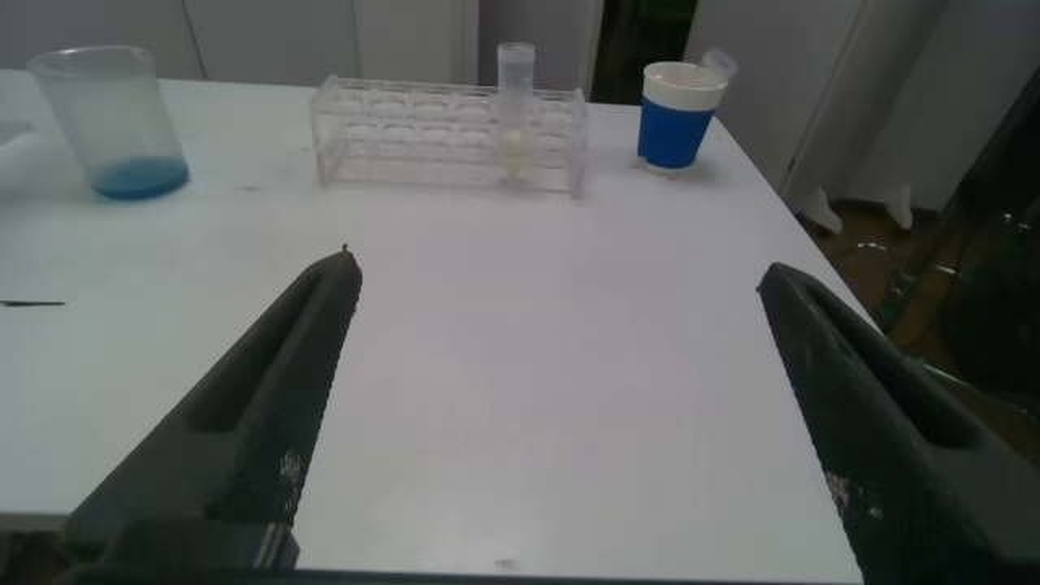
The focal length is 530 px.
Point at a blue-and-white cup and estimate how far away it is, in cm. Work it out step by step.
Location: (684, 86)
Opposite edges: (678, 169), (686, 63)
Size in the image = √((686 − 678)² + (169 − 63)²) = 106 px
True size ≈ 10.1 cm
Depth = focal length × true size / size in the image = 530 × 10.1 / 106 = 50.5 cm
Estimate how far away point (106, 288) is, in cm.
35.9
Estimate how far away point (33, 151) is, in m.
0.497
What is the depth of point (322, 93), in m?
0.459
